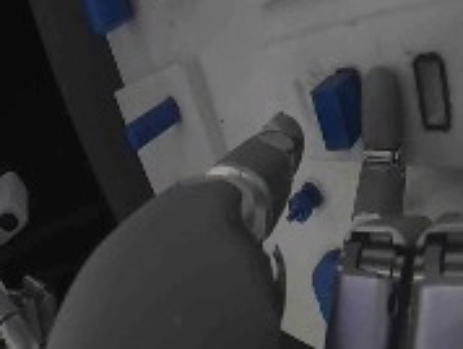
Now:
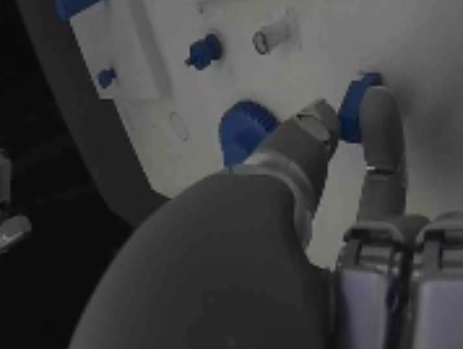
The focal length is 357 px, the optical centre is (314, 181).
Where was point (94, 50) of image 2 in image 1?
[158, 164]
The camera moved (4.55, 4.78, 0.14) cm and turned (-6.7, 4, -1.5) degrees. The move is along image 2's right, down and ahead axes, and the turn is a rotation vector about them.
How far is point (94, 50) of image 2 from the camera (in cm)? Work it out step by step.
In image 1: (158, 164)
Lens distortion: too large to triangulate
Estimated depth ≈ 29.4 cm
